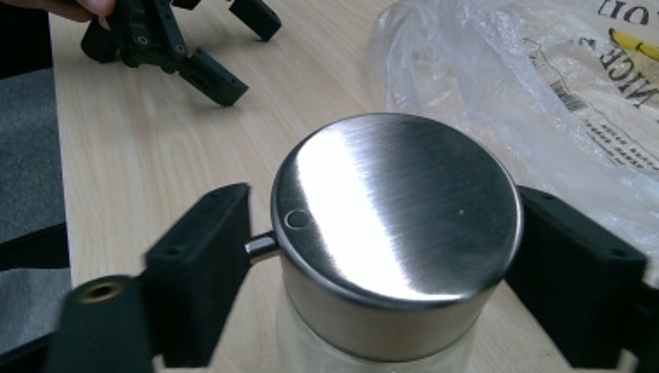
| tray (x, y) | not in frame |
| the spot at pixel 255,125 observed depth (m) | 0.259 |
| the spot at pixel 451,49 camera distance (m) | 0.195 |
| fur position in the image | not visible |
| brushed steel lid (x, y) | 399,203 |
